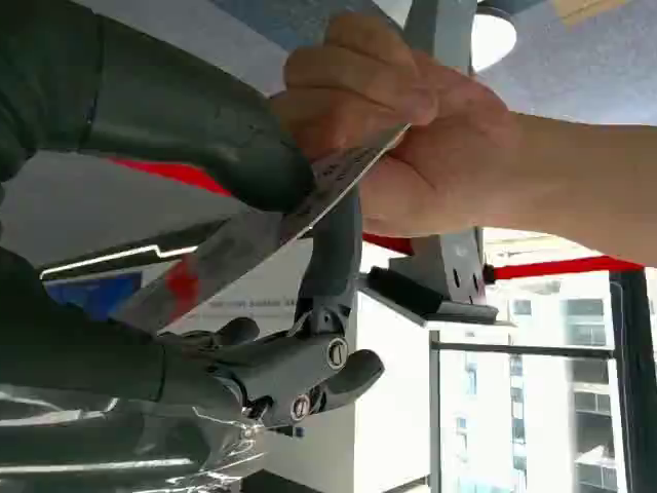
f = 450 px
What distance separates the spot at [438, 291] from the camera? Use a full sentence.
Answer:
The camera depth at the spot at [438, 291] is 1.07 metres.
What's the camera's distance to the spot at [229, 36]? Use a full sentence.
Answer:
Measured from the camera, the spot at [229, 36] is 1.69 metres away.
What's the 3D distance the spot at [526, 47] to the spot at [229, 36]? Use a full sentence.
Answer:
The Euclidean distance from the spot at [526, 47] to the spot at [229, 36] measures 1.15 metres.
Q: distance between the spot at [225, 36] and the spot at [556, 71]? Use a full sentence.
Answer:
Taking depth into account, the spot at [225, 36] and the spot at [556, 71] are 1.38 metres apart.
